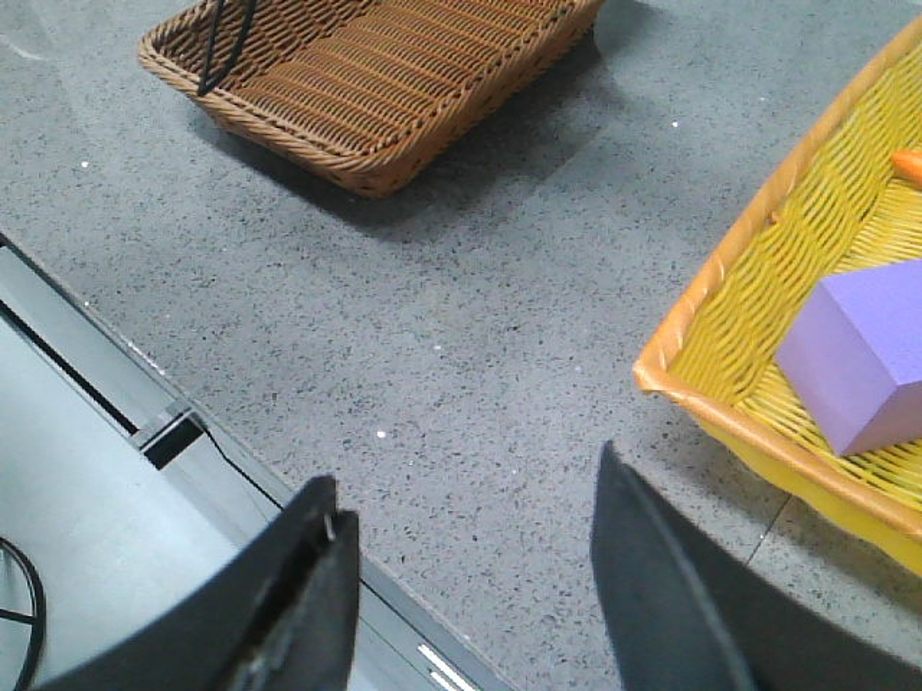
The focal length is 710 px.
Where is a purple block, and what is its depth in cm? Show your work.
Location: (850, 353)
Opposite edges: (849, 274), (849, 454)
Apparent size = 454 − 274 = 180 px
Physical size ≈ 8.1 cm
Depth = focal length × physical size / apparent size = 710 × 8.1 / 180 = 31.9 cm
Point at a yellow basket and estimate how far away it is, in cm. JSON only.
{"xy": [833, 212], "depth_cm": 41.3}
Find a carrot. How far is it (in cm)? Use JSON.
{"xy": [908, 161], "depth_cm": 44.1}
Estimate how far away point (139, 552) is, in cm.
126.4
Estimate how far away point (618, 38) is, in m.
0.594
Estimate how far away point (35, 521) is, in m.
1.316
